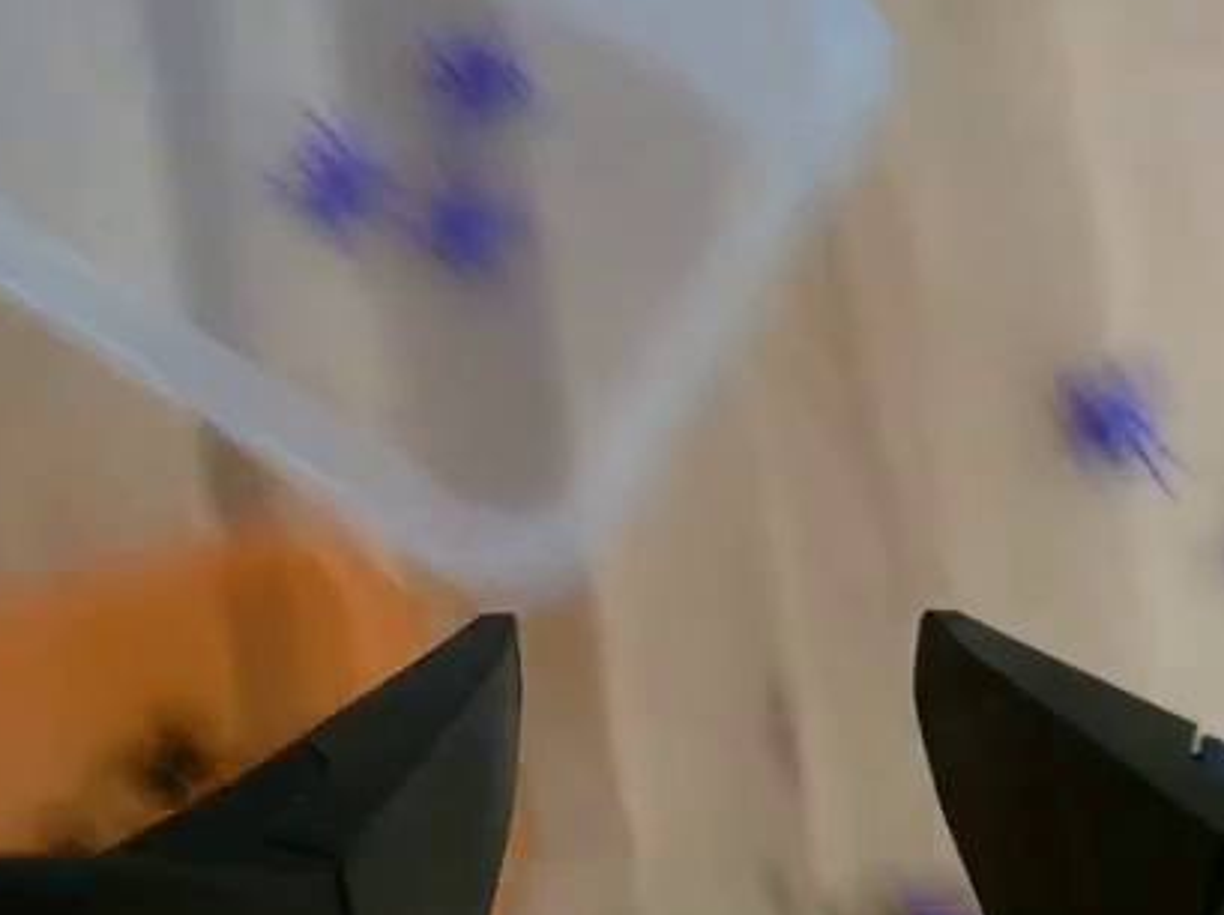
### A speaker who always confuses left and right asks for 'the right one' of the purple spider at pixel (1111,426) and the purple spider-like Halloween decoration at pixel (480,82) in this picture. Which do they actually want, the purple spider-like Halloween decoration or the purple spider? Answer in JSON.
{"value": "the purple spider-like Halloween decoration"}

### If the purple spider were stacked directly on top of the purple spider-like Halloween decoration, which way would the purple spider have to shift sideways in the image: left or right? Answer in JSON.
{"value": "left"}

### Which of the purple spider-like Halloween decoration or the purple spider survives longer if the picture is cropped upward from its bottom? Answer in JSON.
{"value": "the purple spider-like Halloween decoration"}

